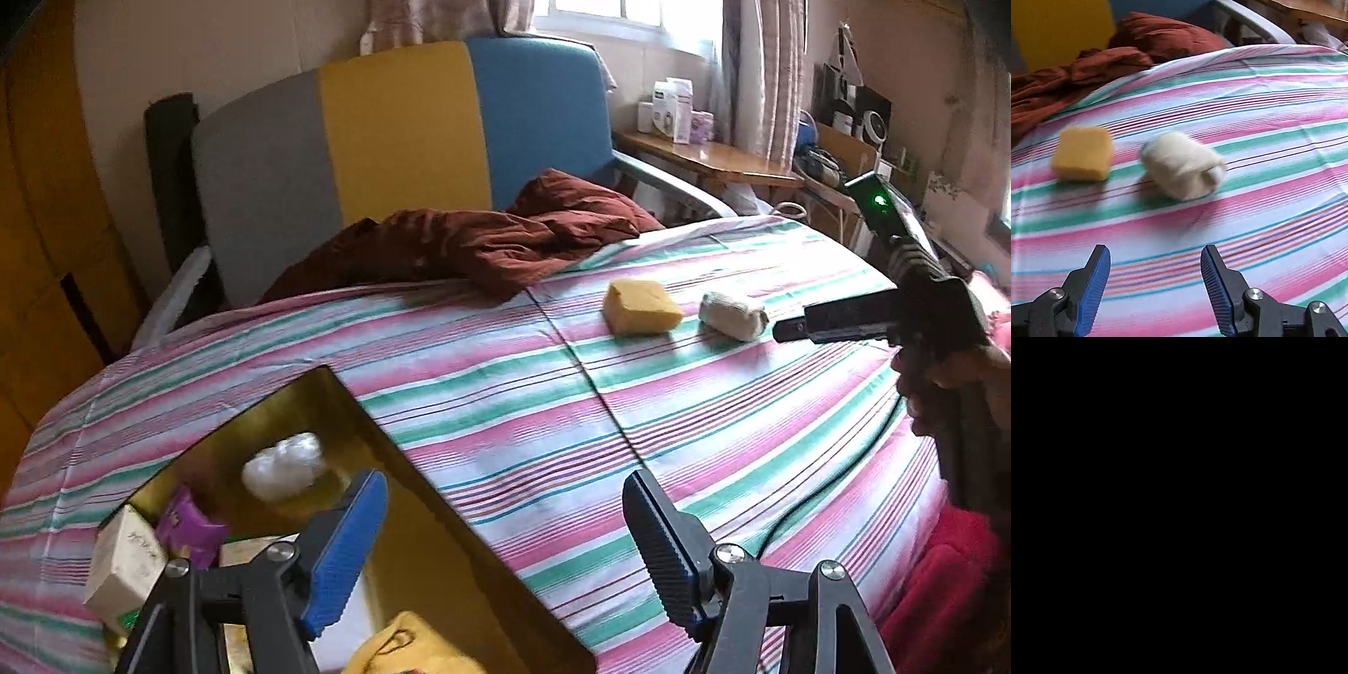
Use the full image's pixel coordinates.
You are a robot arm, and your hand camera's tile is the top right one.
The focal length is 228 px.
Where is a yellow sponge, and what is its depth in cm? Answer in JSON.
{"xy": [1083, 159], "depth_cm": 21.7}
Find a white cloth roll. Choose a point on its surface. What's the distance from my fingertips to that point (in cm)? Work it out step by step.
Where the fingertips would meet: at (1156, 252), depth ≈ 12.9 cm
White cloth roll: at (1182, 170), depth ≈ 18.5 cm
Forward = object depth − fingertip depth = 18.5 − 12.9 = 5.6 cm
Right of the fingertips ≈ 2.2 cm
Down from the fingertips ≈ -5.2 cm
Distance = √(forward² + right² + down²) = √(5.6² + 2.2² + (-5.2)²) = 8.0 cm
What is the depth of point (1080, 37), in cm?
65.2
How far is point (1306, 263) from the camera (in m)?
0.16
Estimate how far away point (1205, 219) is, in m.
0.20
